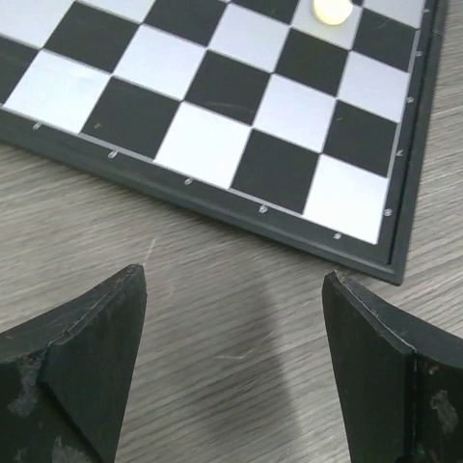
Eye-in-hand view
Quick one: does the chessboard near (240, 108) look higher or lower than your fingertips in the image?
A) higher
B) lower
A) higher
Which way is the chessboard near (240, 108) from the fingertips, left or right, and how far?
Right 0.2 centimetres
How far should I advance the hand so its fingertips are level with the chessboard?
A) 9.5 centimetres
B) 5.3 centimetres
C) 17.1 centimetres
A) 9.5 centimetres
